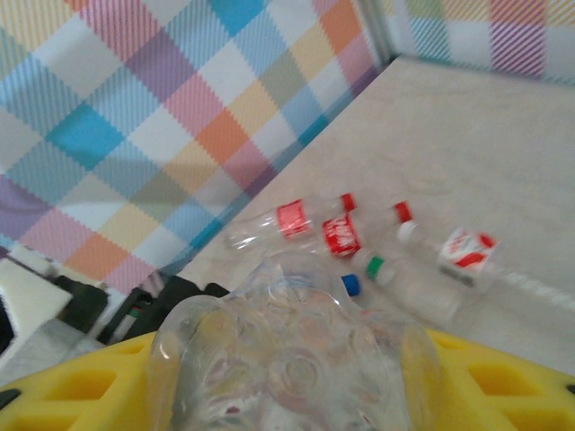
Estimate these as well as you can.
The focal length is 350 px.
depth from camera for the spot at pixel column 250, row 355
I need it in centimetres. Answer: 7.1 centimetres
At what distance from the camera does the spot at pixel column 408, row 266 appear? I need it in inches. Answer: 17.6 inches
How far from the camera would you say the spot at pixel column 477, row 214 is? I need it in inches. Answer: 19.2 inches
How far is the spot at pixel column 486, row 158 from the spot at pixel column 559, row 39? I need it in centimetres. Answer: 20.0 centimetres
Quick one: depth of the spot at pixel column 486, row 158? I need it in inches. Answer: 20.9 inches
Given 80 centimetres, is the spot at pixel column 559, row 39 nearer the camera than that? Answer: yes
